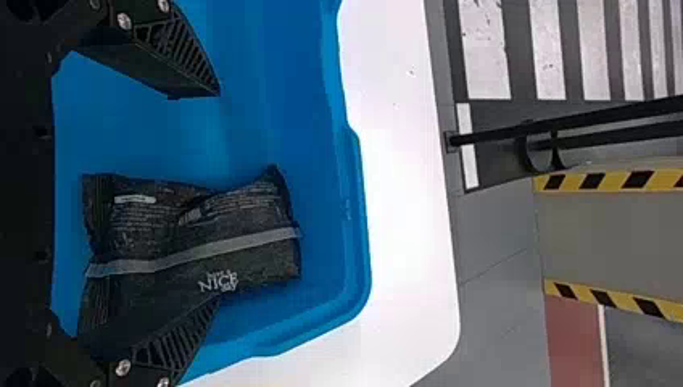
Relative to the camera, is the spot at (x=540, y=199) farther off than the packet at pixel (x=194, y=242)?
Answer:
yes
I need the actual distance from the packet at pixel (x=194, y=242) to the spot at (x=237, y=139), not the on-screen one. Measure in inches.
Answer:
~3.4 in
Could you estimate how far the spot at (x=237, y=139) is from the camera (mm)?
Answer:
It's about 252 mm away.
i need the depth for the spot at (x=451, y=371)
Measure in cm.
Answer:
Its depth is about 158.9 cm.
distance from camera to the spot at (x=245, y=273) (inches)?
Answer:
It's 8.2 in away.
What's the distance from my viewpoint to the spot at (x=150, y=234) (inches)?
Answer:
Looks like 7.8 in.
